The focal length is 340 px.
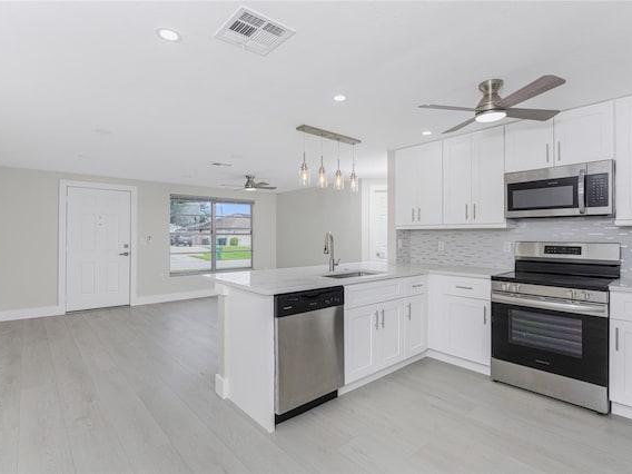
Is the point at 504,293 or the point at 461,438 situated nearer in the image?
the point at 461,438

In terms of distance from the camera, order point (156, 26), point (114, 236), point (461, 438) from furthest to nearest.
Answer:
point (114, 236), point (461, 438), point (156, 26)

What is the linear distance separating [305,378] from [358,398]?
56cm

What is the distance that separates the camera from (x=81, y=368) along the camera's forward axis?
3338mm

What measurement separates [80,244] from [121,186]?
120 cm

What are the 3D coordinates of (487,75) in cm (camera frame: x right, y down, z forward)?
(117, -110, 226)

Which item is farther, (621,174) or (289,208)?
(289,208)

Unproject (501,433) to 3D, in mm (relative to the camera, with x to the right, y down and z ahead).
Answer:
(1220, 1290, 2190)

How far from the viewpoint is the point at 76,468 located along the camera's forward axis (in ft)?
6.30

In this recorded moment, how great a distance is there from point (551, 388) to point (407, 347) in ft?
3.81

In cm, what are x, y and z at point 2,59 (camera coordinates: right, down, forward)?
(-192, -109, 210)

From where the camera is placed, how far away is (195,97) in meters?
2.66

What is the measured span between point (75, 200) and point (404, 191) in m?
5.40

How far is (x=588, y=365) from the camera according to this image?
7.98 ft

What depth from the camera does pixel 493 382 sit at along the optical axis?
2.94 metres

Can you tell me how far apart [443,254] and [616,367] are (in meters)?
1.94

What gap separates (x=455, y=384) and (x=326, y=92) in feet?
8.75

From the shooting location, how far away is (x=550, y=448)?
2024 mm

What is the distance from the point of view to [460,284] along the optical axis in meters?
3.28

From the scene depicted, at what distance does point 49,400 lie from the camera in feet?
8.91

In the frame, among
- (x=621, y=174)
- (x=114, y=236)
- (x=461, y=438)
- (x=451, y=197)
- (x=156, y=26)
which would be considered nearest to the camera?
(x=156, y=26)

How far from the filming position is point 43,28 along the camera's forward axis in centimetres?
179

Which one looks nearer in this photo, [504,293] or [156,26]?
[156,26]
